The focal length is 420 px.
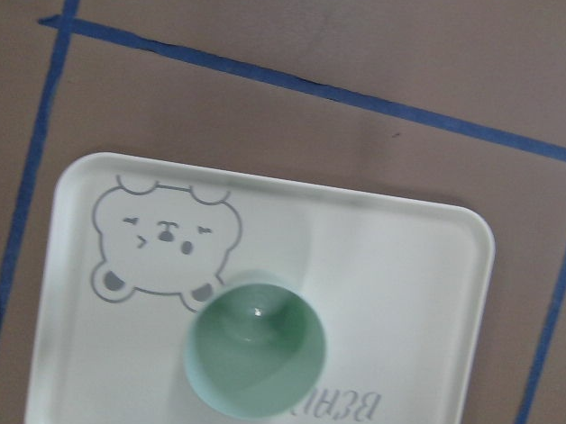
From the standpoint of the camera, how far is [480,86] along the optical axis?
0.305m

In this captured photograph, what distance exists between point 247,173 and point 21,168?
15.4cm

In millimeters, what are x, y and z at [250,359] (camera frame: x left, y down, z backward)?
(23, 101, -286)

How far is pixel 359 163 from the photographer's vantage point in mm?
302

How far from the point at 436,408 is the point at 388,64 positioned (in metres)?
0.261

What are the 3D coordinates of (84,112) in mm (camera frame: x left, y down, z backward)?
(136, -68, -285)

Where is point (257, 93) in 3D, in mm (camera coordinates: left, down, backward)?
(18, -84, -293)

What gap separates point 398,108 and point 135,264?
0.218m

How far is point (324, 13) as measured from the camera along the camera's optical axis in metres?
0.293

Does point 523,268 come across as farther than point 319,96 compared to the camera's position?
Yes

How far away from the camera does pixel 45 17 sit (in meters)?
0.279

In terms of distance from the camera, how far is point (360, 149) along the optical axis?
0.989 feet

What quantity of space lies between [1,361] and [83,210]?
123mm

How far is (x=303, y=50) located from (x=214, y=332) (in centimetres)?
20.8

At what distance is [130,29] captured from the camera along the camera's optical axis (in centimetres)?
28.4

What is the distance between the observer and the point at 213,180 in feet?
0.962

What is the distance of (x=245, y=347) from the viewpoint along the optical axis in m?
0.293

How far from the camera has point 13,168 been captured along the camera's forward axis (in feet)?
0.933

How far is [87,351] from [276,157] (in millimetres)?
191

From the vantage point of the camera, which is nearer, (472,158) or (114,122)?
(114,122)
